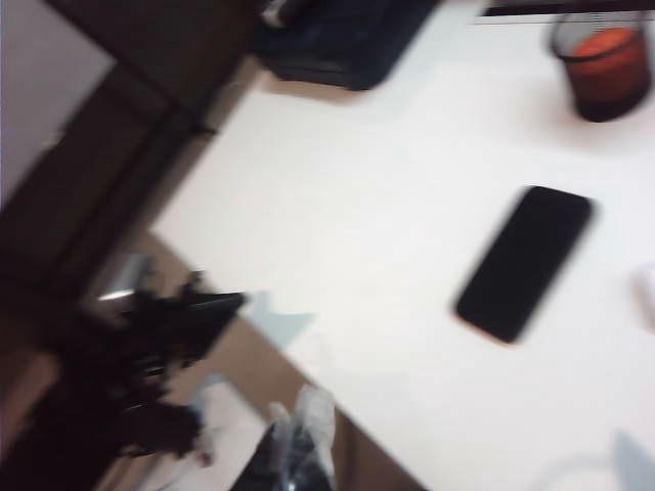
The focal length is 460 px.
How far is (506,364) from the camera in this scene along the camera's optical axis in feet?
1.452

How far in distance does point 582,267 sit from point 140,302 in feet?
1.430

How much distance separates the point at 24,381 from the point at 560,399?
2882mm

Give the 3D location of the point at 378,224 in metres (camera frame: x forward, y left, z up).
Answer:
(0.629, -0.061, 0.026)

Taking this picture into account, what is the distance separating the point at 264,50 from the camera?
0.897 meters

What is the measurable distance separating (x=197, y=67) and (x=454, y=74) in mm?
2230

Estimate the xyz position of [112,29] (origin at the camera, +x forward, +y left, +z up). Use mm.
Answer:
(2277, 1078, 1047)

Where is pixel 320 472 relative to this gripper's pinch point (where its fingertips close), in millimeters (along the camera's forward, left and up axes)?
(-16, -7, -2)

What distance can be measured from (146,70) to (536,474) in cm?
257.5

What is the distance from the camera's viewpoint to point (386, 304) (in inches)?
21.99

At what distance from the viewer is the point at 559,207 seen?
47.2cm

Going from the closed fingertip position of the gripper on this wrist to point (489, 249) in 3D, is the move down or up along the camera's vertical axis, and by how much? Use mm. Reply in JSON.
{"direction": "up", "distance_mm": 32}

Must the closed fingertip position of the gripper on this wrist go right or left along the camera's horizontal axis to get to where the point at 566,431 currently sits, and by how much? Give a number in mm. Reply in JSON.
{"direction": "right", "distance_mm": 203}

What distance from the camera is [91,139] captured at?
7.791 ft

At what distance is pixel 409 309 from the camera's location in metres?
0.535

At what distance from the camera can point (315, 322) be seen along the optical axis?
2.013 ft

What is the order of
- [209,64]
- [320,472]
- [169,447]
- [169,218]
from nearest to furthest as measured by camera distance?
[320,472], [169,447], [169,218], [209,64]

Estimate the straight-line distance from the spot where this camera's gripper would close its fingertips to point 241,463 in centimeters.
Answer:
55.5

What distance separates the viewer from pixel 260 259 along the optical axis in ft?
2.468

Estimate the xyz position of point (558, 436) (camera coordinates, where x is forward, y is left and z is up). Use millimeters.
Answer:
(391, -188, -161)

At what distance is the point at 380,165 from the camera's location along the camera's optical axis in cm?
68.2

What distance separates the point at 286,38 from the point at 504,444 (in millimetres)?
755

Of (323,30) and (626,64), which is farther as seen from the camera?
(323,30)

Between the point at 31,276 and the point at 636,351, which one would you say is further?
the point at 31,276

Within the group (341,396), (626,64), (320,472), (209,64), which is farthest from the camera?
(209,64)

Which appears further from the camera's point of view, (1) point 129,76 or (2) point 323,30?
(1) point 129,76

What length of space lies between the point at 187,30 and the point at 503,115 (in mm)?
2344
